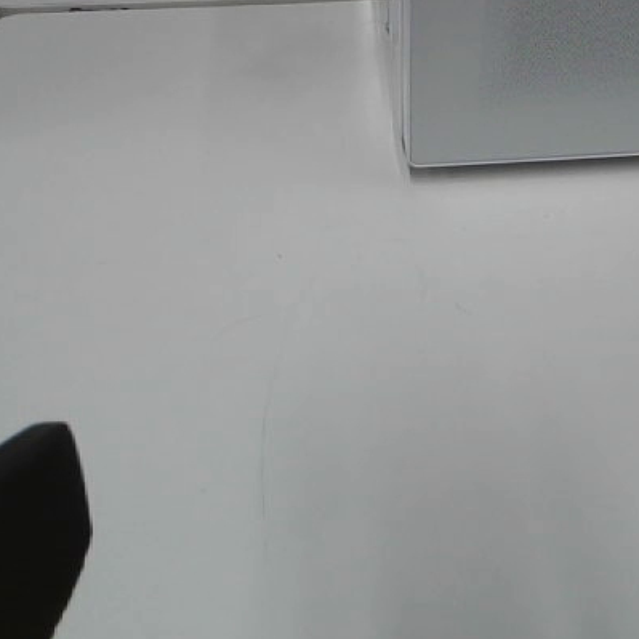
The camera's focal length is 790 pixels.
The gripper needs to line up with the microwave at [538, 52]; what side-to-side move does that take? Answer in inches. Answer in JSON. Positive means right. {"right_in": 3.4}
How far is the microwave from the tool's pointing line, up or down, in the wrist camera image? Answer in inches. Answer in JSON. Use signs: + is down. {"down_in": -1.6}
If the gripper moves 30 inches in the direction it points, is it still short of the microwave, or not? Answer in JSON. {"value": false}
